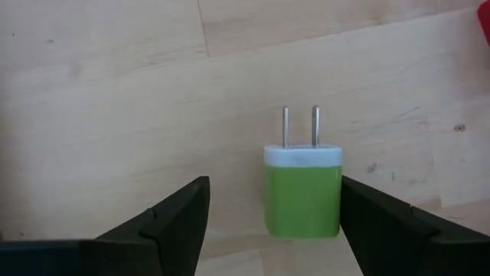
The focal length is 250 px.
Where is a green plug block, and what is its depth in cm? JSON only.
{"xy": [302, 195], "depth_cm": 9.5}
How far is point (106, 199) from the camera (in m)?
0.119
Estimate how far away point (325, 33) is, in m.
0.119
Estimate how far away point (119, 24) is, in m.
0.116
